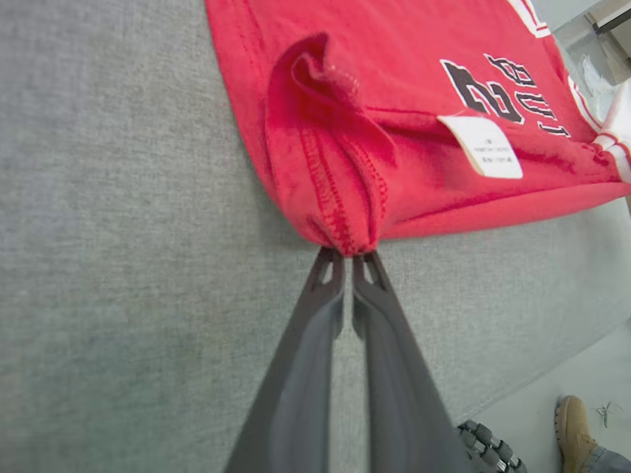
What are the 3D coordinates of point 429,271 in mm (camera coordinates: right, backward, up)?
(61, -168, -19)

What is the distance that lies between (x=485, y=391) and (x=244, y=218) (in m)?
0.19

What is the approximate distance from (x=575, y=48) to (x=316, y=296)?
11.040 ft

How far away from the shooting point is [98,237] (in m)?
0.10

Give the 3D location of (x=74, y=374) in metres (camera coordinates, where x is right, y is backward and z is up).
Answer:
(-0.067, -0.092, -0.038)

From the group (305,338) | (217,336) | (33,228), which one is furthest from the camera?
(217,336)

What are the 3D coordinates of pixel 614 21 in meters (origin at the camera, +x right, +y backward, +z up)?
(2.962, -2.774, 2.137)

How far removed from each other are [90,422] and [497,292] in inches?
8.36

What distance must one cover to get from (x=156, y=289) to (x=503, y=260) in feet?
0.67

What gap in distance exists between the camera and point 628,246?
0.41m

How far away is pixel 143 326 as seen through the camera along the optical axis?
10.1cm

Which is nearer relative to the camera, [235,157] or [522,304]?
[235,157]

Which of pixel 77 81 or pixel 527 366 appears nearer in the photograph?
pixel 77 81

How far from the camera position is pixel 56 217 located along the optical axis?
0.303ft

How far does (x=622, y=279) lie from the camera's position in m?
0.38

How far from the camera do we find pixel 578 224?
0.966ft

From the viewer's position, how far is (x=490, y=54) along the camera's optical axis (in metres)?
0.24

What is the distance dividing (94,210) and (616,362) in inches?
67.57

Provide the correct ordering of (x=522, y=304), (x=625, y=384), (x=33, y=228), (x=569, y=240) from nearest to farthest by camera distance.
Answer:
(x=33, y=228) < (x=522, y=304) < (x=569, y=240) < (x=625, y=384)

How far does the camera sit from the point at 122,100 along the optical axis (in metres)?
0.10

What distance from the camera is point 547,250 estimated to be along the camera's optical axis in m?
0.25

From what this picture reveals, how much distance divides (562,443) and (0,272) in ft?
3.73

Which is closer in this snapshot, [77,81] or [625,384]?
[77,81]
